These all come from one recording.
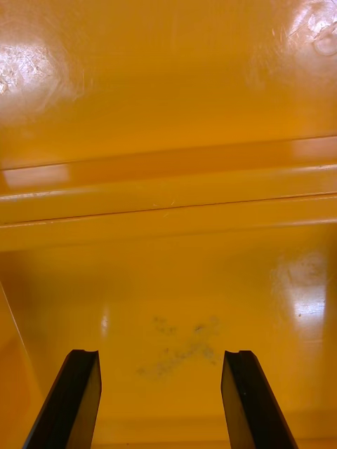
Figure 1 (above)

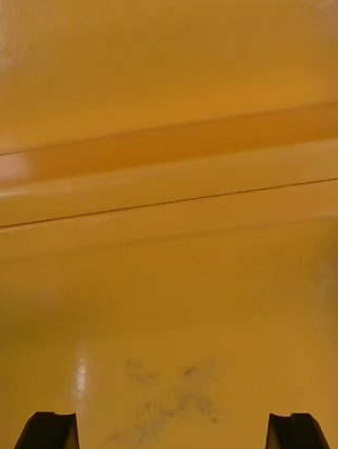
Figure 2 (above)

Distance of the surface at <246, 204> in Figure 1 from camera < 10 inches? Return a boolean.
true
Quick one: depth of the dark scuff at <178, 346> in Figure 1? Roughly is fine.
Measured from the camera, the dark scuff at <178, 346> in Figure 1 is 10 inches away.
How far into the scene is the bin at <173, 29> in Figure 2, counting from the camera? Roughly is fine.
Along the camera's viewing axis, the bin at <173, 29> in Figure 2 is 8 inches out.
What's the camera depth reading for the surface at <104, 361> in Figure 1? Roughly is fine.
The range from the camera to the surface at <104, 361> in Figure 1 is 10 inches.
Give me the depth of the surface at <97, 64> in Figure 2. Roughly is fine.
From the lens, the surface at <97, 64> in Figure 2 is about 8 inches away.
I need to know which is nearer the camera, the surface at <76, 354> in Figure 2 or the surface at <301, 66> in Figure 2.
Of the surface at <301, 66> in Figure 2 and the surface at <76, 354> in Figure 2, the one nearer the lens is the surface at <301, 66> in Figure 2.
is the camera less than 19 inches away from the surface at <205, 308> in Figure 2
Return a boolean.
true
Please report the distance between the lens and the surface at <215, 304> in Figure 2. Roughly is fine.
The distance between the lens and the surface at <215, 304> in Figure 2 is 10 inches.
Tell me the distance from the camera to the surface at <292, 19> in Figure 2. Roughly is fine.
Judging by eye, the surface at <292, 19> in Figure 2 is 8 inches from the camera.
